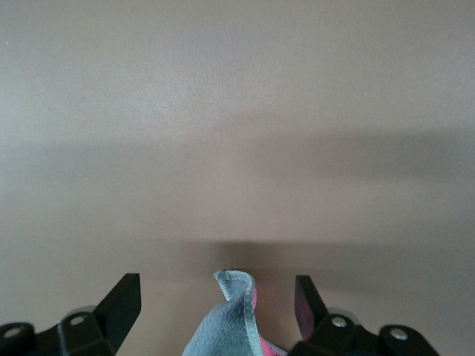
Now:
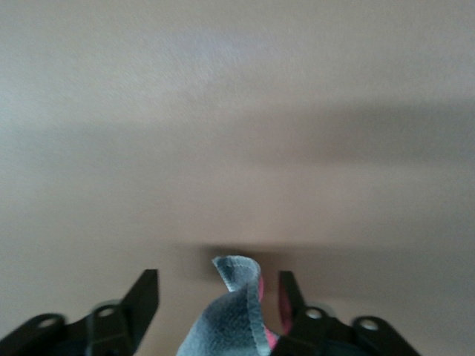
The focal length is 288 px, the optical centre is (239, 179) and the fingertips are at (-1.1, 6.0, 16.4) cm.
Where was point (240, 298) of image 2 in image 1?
[237, 305]
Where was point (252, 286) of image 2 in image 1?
[248, 295]
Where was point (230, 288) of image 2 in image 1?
[228, 298]
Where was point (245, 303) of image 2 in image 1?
[242, 309]
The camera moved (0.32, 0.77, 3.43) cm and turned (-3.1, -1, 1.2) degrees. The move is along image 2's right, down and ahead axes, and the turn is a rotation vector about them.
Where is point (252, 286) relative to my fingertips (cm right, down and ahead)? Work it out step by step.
In image 1: (248, 295)
Lens distortion: small
Corrected for the turn = (248, 295) rotated by (3.1, 1, -1.2) degrees = (255, 277)
Disparity in y = 277 - 286 = -9 px, too small to triangulate
Estimated depth ≈ 15.5 cm
Right of the camera = (x - centre x) × depth / focal length = (252 - 239) × 15.5 / 288 = 0.7 cm
Down from the camera = (y - centre y) × depth / focal length = (286 - 179) × 15.5 / 288 = 5.8 cm
Offset = (right, down, depth) - fingertips = (0.7, 5.8, 15.5) - (-1.1, 6.0, 16.4) = (1.8, -0.2, -0.9) cm
Would closing now pinch that exact spot? yes
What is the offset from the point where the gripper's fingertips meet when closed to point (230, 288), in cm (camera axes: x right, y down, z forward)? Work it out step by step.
In image 1: (228, 298)
Lens distortion: small
Corrected for the turn = (228, 298) rotated by (3.1, 1, -1.2) degrees = (235, 280)
Disparity in y = 280 - 288 = -8 px, too small to triangulate
Estimated depth ≈ 18.3 cm
Right of the camera = (x - centre x) × depth / focal length = (230 - 239) × 18.3 / 288 = -0.6 cm
Down from the camera = (y - centre y) × depth / focal length = (288 - 179) × 18.3 / 288 = 6.9 cm
Offset = (right, down, depth) - fingertips = (-0.6, 6.9, 18.3) - (-1.1, 6.0, 16.4) = (0.5, 0.9, 1.9) cm
Would closing now pinch that exact spot? no
